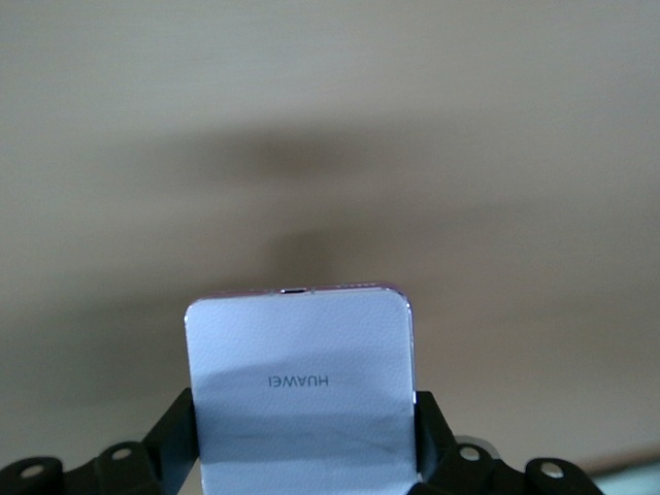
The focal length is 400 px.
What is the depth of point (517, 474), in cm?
10.6
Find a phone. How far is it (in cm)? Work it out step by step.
Position in the image: (303, 371)
Edge pixels: (193, 397), (414, 388)
Apparent span = √((414 − 193)² + (397 − 388)²) = 221 px
Real span ≈ 7.1 cm
Depth = focal length × real span / apparent span = 400 × 7.1 / 221 = 12.9 cm
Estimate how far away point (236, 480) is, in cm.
13.2
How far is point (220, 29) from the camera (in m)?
0.197
